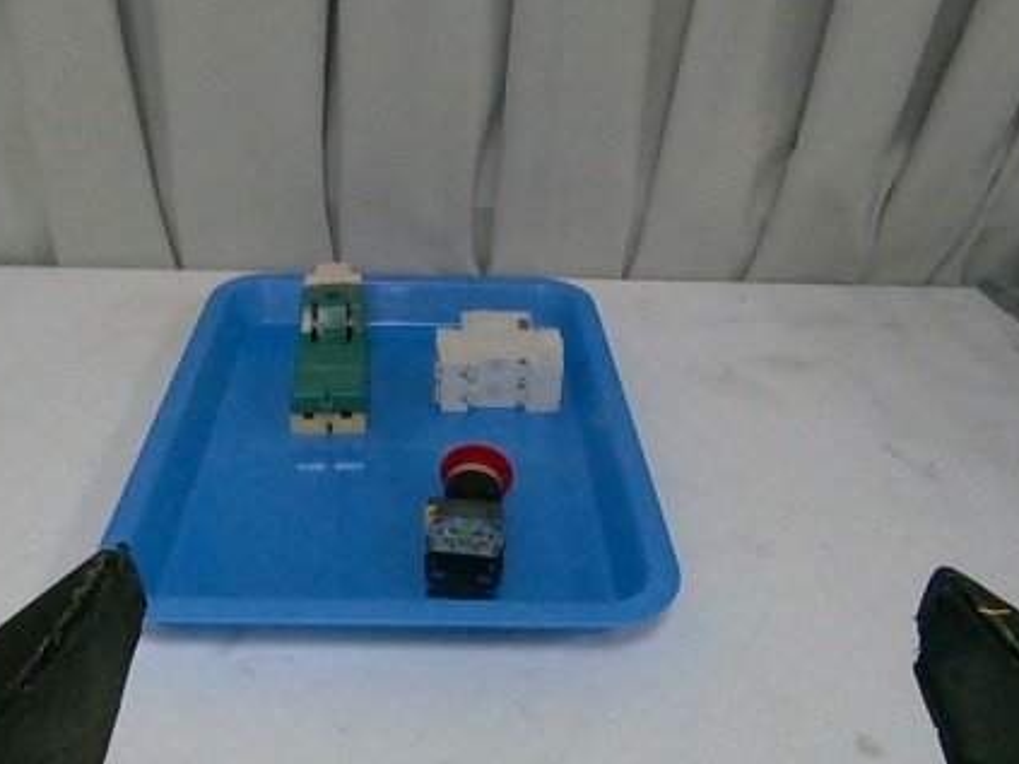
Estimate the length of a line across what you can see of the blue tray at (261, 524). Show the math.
Real size ≈ 25.9 cm
Edges: (142, 448), (640, 456)
Apparent size = √((640 - 142)² + (456 - 448)²) = 498 px
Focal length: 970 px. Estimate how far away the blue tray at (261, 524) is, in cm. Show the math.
Depth = focal length × real size / apparent size = 970 × 25.9 / 498 = 50.4 cm
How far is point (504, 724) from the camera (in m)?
0.396
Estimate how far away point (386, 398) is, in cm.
59.9
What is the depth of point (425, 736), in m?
0.391
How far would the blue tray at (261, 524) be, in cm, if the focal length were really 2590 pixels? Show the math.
Depth = focal length × real size / apparent size = 2590 × 25.9 / 498 = 134.7 cm
